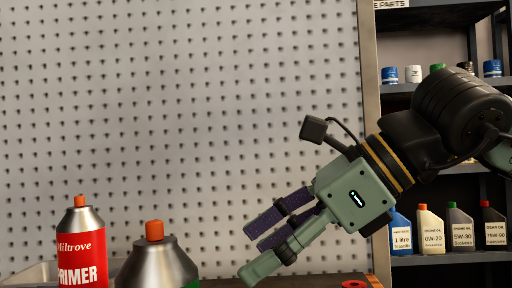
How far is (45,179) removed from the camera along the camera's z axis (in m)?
0.851

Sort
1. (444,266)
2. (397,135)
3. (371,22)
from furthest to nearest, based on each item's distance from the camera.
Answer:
(444,266), (371,22), (397,135)

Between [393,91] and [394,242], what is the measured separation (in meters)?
0.685

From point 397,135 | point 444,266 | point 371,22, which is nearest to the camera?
point 397,135

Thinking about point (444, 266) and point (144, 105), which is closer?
point (144, 105)

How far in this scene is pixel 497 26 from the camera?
2.242m

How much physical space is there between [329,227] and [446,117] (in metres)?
0.496

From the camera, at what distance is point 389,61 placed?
231.0cm

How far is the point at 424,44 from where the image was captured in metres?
2.303

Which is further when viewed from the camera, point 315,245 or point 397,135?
point 315,245

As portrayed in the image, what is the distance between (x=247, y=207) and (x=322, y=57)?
13.13 inches

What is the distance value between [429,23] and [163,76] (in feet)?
5.862

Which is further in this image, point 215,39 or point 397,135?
point 215,39

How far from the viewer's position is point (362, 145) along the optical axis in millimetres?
411

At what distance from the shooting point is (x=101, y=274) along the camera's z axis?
22.26 inches

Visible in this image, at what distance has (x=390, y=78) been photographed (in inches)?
75.26

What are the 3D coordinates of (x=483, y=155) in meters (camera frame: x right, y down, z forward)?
(0.225, 0.011, 0.413)

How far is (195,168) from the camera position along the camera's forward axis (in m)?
0.839

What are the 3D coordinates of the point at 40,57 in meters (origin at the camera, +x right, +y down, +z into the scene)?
(-0.439, -0.176, 0.853)

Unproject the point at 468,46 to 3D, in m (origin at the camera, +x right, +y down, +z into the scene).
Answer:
(1.151, -0.528, 2.266)

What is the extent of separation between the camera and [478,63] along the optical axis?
229.1 centimetres

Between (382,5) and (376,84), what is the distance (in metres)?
1.228

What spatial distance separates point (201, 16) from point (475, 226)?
207.4cm
